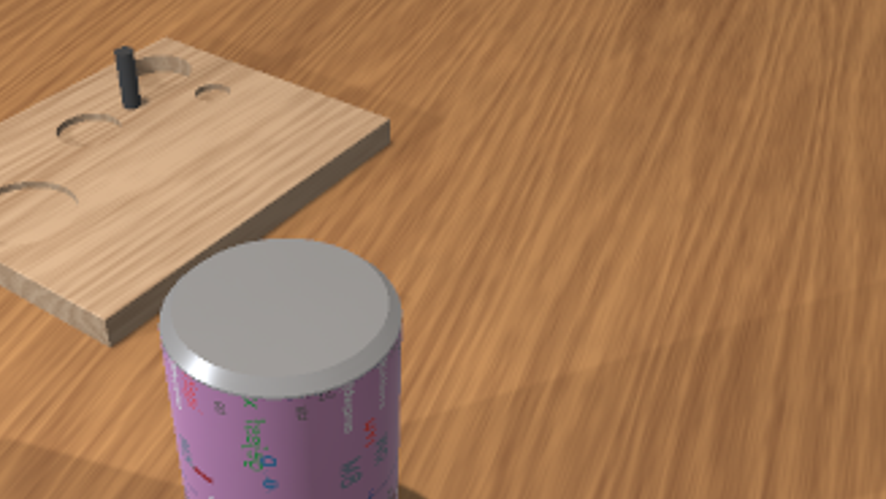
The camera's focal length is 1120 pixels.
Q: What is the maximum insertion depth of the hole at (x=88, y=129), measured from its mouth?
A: 0.004 m.
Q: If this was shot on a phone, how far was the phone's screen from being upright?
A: 36 degrees.
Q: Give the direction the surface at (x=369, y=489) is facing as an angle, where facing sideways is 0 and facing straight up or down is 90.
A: 0 degrees.
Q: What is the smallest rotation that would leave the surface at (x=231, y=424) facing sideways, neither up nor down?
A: 0 degrees.
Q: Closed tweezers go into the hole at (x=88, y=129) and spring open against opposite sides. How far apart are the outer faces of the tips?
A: 0.035 m.
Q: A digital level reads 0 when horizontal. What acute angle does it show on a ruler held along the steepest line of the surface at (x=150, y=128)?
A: 0 degrees.
